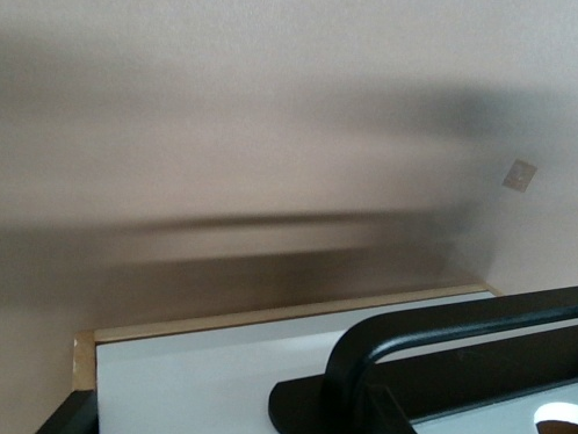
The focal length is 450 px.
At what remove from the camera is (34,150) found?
224mm

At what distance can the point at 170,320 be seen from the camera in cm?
30.1

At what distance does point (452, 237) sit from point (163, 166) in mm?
243

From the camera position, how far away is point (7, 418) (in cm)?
28.2

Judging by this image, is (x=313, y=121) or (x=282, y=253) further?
(x=282, y=253)

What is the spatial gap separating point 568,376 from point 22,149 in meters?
0.29

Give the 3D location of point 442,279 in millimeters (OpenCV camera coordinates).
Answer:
(132, 54, 394)

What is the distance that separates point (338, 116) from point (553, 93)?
0.601 ft

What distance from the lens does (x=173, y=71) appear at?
23.6 cm

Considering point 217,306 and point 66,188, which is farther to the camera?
point 217,306

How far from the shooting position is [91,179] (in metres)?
0.24

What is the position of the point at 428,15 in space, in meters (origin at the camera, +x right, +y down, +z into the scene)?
(0.086, -0.124, 0.283)

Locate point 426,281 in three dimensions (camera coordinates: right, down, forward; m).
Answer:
(0.116, 0.055, 0.387)

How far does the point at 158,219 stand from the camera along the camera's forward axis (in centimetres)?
26.7

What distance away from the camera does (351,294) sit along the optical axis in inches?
14.08

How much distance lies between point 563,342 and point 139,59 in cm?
26.8

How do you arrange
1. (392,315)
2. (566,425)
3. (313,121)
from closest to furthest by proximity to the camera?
(392,315)
(566,425)
(313,121)

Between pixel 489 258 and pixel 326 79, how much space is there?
236 mm

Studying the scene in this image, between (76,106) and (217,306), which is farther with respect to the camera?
(217,306)

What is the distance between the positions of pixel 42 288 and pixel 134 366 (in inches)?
2.81

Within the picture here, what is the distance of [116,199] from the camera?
9.91 inches

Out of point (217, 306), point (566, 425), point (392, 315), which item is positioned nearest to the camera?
point (392, 315)

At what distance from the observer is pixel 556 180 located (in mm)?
396
